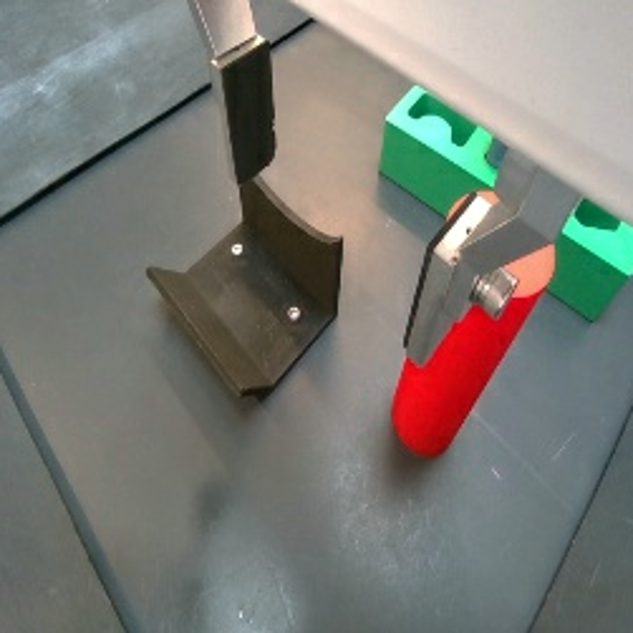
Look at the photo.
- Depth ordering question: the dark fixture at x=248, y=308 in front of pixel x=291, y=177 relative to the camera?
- yep
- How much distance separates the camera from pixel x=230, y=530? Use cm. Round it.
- around 27cm
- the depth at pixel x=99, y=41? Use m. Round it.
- around 0.42m
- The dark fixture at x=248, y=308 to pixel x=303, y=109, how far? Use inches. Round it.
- around 9in
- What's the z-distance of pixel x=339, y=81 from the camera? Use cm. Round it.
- around 50cm
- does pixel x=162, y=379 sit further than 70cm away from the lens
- nope
